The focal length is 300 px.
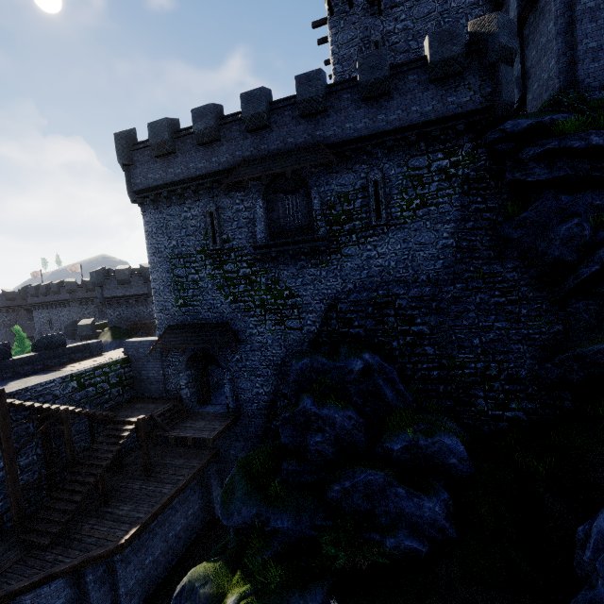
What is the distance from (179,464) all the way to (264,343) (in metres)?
8.49

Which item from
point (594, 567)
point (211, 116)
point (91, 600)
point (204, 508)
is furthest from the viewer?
point (204, 508)

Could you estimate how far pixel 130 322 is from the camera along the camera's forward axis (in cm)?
3606

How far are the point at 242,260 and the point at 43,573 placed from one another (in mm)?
15106

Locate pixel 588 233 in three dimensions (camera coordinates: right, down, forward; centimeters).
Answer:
(1077, -257, 1136)

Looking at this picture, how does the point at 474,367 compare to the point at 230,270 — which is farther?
the point at 230,270

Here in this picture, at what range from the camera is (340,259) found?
51.3 ft

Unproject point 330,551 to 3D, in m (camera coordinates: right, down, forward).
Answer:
(0.98, 8.46, 10.23)

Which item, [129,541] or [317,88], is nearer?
[129,541]

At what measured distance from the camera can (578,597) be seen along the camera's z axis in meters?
7.04

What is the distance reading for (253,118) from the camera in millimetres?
15516

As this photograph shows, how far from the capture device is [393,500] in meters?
10.5

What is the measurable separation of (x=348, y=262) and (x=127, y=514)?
15.7 m

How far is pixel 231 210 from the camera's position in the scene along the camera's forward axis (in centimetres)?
1725

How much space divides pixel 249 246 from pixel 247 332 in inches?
195

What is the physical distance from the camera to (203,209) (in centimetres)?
1778

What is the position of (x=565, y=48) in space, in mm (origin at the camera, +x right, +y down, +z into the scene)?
(10590, -10174, 12125)

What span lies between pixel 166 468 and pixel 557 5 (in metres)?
28.3

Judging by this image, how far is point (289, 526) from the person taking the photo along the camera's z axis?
37.8ft

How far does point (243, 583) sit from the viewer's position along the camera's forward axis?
35.5 ft

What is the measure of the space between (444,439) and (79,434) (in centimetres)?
1862

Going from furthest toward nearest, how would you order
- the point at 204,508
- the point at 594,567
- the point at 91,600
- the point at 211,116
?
the point at 204,508, the point at 211,116, the point at 91,600, the point at 594,567

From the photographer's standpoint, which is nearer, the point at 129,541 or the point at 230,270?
the point at 129,541
